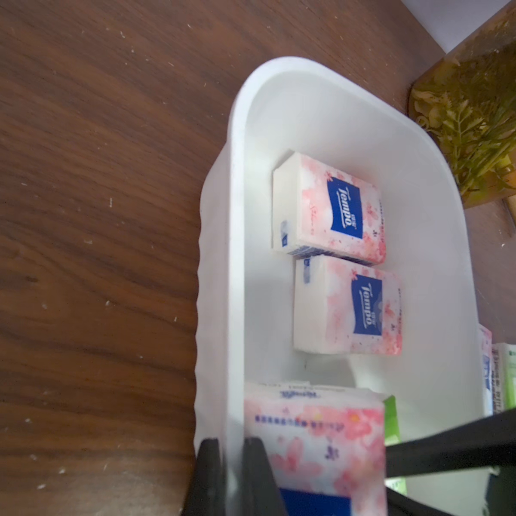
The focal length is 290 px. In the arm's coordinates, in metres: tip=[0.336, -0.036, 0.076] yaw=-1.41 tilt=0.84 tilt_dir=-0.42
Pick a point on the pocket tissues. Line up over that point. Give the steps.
Pocket tissues: at (348, 308)
Where the gripper would land: (180, 412)
Gap right in the image ≈ 0.086 m
Gap up in the image ≈ 0.049 m
Image right, in the arm's axes = (cos(yaw), sin(yaw)) = (cos(-1.41), sin(-1.41)) = (0.160, -0.987)
Image up, in the arm's axes = (-sin(yaw), cos(yaw)) = (0.987, 0.160)
Move = gap right × image right + gap up × image up = 0.086 × (0.160, -0.987) + 0.049 × (0.987, 0.160) = (0.062, -0.077) m
Target = tip + move = (0.336, -0.036) + (0.062, -0.077) = (0.398, -0.113) m
Length of the move = √(0.062² + (-0.077)²) = 0.099 m
Lined up to begin with (within 0.02 m)? 0.099 ≥ 0.02, so no
